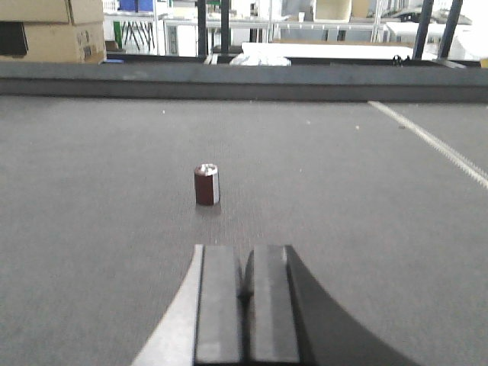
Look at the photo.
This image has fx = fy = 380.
Judging from the image, the capacitor located at 207,185 is about 53 millimeters long.
The capacitor located at 207,185 measures 30 millimeters across.
Going straight from the capacitor located at 207,185 to the grey tabletop located at 92,229 covers 138 millimeters.
